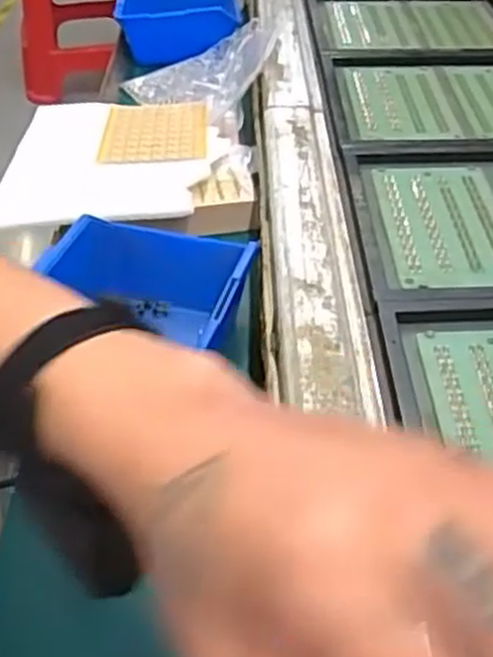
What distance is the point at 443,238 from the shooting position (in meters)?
0.520

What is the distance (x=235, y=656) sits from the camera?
0.668ft

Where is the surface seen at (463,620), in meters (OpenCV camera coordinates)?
(0.048, 0.063, 0.181)

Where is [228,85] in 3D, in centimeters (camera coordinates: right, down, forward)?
(-1.6, -21.4, 67.8)

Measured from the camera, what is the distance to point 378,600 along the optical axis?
18.0 cm

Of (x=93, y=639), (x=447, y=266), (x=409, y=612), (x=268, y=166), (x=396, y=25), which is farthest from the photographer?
(x=396, y=25)

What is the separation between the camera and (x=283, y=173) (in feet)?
1.826

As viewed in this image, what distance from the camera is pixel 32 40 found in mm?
2105

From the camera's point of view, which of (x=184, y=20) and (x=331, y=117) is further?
(x=184, y=20)

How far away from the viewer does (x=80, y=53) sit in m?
2.060

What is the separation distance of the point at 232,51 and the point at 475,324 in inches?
14.43

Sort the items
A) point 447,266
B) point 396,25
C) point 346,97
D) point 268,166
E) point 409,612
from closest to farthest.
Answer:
point 409,612, point 447,266, point 268,166, point 346,97, point 396,25

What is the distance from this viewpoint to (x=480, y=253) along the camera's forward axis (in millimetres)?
502

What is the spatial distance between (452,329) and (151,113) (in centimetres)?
38.2

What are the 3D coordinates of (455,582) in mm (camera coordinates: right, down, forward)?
(47, 56, 184)

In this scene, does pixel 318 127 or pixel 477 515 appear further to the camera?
pixel 318 127

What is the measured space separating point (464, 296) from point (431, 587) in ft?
0.982

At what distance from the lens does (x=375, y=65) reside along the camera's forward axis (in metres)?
0.705

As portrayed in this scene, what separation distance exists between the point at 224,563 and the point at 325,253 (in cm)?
30.7

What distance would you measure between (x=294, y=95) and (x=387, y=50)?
12.9 cm

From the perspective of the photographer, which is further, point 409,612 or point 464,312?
point 464,312

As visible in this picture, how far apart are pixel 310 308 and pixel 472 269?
0.116m

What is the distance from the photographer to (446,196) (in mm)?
557
